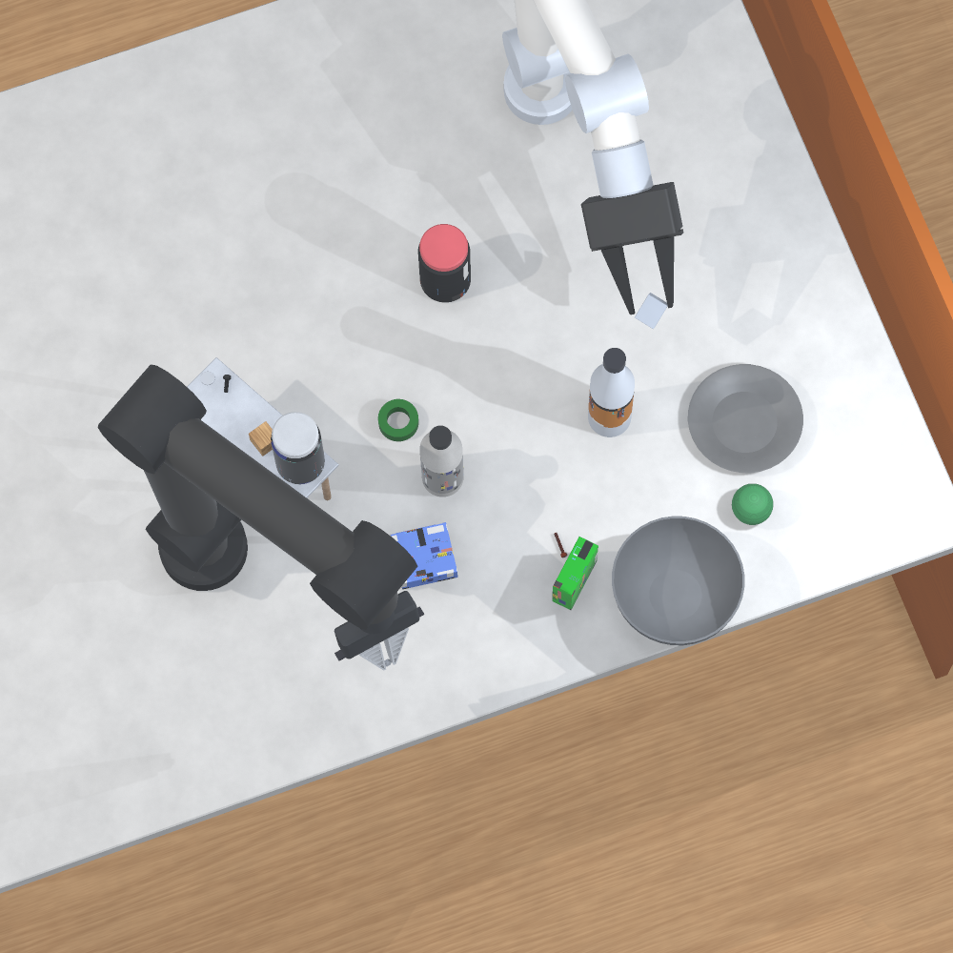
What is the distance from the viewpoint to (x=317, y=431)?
419.7 centimetres

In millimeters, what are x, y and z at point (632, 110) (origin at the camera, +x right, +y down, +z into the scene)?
(207, -487, 4318)

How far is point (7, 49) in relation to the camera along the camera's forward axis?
5517 mm

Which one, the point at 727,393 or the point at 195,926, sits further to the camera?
the point at 195,926

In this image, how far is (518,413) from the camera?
449.8 centimetres

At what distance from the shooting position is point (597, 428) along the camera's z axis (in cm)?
446.9

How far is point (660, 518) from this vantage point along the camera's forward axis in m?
4.367

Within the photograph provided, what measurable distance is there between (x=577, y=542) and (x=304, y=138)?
73.9 centimetres

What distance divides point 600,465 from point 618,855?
0.850 m

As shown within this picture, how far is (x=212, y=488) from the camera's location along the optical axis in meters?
3.960

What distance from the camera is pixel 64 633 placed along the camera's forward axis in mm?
4404

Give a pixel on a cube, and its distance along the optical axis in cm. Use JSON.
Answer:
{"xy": [261, 438], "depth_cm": 428.6}

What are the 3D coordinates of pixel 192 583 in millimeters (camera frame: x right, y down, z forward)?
(-384, 145, 4391)

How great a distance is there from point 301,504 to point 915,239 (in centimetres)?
96.1

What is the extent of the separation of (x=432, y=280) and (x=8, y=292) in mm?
603

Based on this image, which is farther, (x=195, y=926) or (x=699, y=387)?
(x=195, y=926)

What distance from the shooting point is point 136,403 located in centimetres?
394.2
